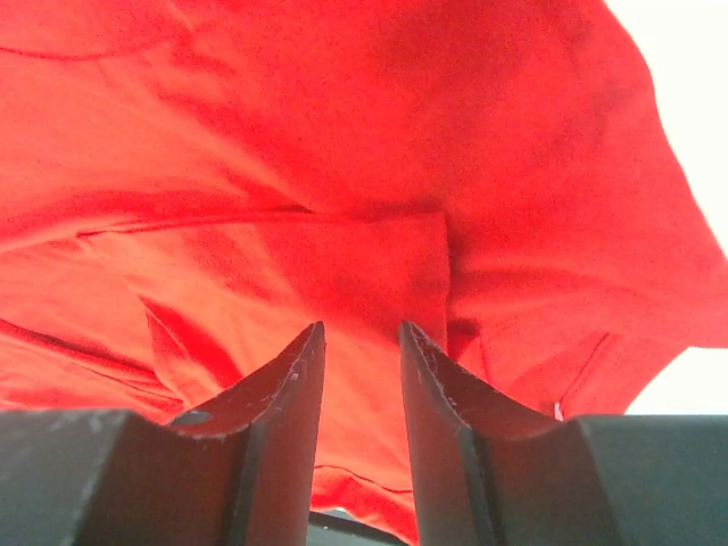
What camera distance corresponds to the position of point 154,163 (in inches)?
6.49

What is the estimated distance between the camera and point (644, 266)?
13.3 cm

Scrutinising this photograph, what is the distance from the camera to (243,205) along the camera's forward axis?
0.169 metres

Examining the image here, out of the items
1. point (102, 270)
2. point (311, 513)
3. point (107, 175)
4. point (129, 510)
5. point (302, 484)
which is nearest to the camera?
point (129, 510)

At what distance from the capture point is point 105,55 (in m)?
0.145

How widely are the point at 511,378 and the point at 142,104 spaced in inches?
6.81

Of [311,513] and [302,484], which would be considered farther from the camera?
[311,513]

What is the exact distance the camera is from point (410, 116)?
0.128m

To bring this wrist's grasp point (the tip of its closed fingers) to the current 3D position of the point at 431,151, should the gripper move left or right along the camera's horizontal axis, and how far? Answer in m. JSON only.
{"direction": "right", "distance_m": 0.021}

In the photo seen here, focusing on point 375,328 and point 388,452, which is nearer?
point 375,328

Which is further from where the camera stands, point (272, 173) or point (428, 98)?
point (272, 173)

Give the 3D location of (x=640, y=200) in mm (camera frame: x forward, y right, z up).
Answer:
(125, 78, 22)

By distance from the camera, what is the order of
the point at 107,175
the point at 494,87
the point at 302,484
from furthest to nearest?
the point at 107,175 > the point at 494,87 > the point at 302,484

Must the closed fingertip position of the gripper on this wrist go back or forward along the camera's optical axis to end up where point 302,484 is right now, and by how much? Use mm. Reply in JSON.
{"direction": "back", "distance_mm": 55}

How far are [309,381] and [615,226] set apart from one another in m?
0.099

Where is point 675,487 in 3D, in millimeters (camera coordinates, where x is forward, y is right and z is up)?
(30, 21, -14)

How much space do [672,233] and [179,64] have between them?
15.7cm

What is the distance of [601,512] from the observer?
3.0 centimetres

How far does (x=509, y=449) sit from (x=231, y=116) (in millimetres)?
134

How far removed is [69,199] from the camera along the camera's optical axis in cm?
19.2

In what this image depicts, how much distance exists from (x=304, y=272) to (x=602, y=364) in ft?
0.391

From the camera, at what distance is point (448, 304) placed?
6.39 inches

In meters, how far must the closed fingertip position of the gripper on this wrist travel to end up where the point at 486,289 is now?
0.046

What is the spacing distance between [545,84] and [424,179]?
43 mm

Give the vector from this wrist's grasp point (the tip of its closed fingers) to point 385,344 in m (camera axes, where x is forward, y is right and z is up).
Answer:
(0.034, 0.010, -0.009)

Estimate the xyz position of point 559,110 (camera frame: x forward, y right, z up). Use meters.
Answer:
(0.117, 0.051, 0.045)

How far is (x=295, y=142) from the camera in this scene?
0.143m
